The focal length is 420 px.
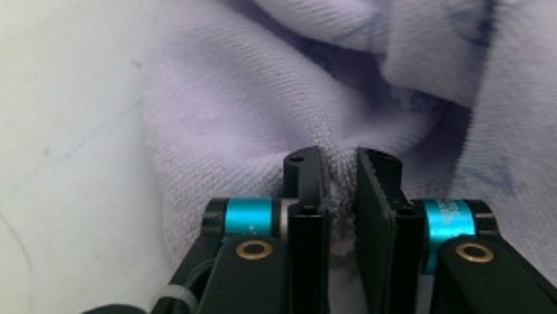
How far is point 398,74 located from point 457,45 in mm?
14

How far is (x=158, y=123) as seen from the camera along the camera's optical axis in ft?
0.328

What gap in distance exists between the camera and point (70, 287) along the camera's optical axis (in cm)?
10.1

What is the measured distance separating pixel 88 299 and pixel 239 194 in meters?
0.044

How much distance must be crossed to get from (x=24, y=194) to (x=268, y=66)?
0.072 meters

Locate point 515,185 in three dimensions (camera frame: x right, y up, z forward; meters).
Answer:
(0.050, -0.006, 0.087)

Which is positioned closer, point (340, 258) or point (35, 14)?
point (340, 258)

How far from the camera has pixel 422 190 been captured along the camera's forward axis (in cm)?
9.9

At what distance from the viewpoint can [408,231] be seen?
2.87 inches

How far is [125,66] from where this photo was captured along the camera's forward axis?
0.136 meters

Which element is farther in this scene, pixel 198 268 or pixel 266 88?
pixel 266 88

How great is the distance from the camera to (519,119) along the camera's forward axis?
8.5cm

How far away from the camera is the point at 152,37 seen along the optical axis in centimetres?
13.1

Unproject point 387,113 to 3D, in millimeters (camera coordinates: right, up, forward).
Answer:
(28, 11, 109)

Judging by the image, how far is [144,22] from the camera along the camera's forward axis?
147 millimetres

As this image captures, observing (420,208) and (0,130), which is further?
(0,130)

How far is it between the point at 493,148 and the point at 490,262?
0.033 m
